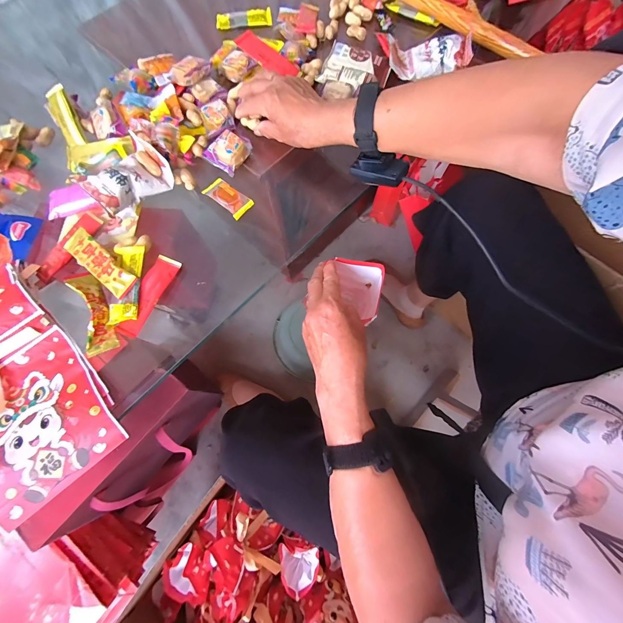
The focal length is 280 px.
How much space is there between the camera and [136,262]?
0.36m

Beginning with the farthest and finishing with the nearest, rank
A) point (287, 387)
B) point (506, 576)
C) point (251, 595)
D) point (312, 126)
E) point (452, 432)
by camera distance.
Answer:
point (287, 387)
point (452, 432)
point (251, 595)
point (312, 126)
point (506, 576)

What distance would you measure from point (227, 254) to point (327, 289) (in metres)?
0.56

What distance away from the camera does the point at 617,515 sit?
187 millimetres

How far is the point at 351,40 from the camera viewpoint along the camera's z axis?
487mm

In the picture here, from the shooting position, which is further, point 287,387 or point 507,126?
point 287,387

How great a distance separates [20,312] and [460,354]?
0.88m

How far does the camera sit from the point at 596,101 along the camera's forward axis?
18.9 cm

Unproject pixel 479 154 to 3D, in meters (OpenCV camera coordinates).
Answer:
(0.159, -0.149, 0.270)

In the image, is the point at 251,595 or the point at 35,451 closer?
the point at 35,451

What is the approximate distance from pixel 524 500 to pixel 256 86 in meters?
0.55

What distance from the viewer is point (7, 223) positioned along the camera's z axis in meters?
0.38

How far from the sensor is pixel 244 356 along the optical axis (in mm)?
820

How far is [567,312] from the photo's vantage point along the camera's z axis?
34.2 cm

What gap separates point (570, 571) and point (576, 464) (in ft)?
0.24

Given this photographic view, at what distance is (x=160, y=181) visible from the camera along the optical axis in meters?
0.40

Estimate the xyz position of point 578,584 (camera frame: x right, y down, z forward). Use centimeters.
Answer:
(16.2, 16.6, 17.3)

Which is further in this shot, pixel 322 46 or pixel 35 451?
pixel 322 46

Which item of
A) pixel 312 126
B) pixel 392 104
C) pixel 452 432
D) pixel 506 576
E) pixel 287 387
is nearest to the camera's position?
pixel 506 576

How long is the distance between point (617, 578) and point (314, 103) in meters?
0.48

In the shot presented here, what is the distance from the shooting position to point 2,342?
0.33 metres

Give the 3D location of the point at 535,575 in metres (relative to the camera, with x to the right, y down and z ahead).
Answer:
(0.157, 0.185, 0.200)

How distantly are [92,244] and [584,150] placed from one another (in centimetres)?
49.0
